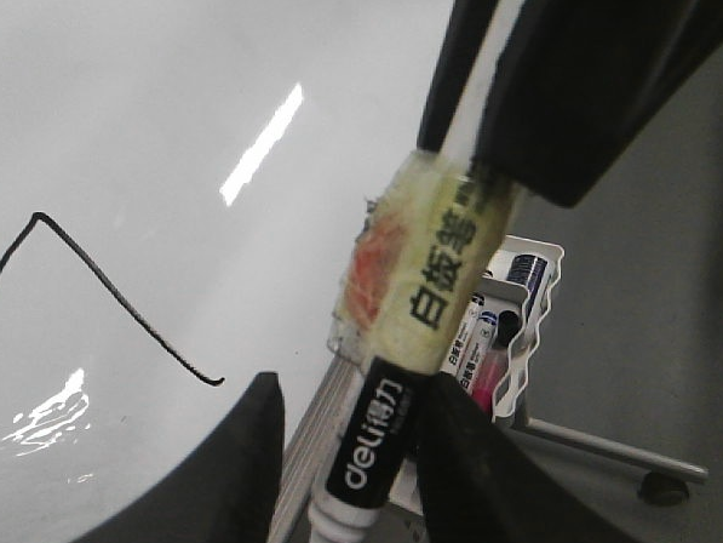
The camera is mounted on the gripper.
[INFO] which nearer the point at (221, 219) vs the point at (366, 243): point at (366, 243)
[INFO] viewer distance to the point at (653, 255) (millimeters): 1368
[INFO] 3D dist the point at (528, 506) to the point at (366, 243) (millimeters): 57
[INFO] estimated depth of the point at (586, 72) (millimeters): 96
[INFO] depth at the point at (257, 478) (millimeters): 83
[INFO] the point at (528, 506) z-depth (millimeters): 75
